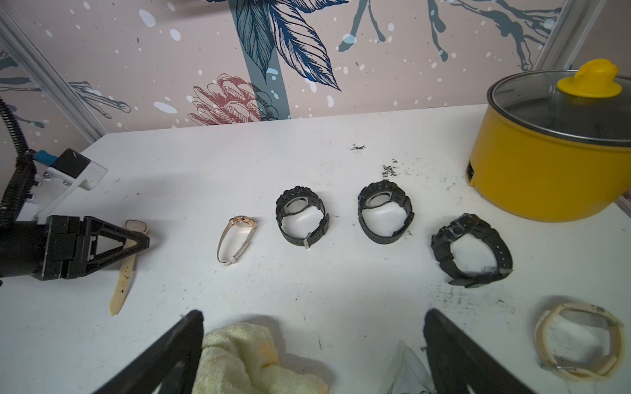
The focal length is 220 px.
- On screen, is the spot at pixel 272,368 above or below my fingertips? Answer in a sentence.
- In the photo, the spot at pixel 272,368 is below the fingertips.
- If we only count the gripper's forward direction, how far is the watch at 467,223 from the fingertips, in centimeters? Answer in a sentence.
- The gripper's remaining advance to be level with the watch at 467,223 is 14 cm.
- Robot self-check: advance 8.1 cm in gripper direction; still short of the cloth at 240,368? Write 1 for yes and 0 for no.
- 0
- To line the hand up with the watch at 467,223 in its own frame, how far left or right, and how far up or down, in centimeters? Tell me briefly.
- Go 17 cm right and 5 cm down.
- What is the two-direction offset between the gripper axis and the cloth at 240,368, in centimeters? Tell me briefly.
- You'd move 6 cm left and 10 cm down.
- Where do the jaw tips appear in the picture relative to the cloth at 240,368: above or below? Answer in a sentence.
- In the picture, the jaw tips are above the cloth at 240,368.
